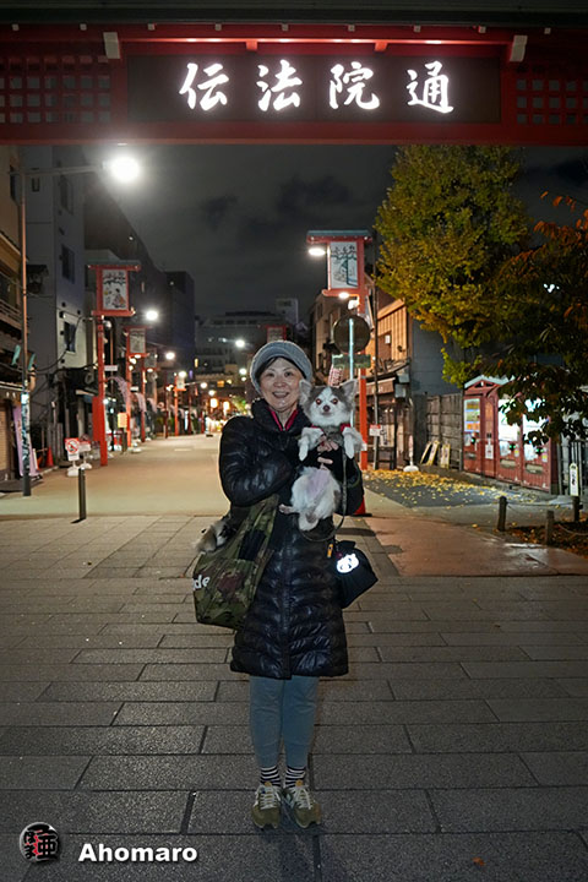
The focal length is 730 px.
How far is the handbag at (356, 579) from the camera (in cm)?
259.2
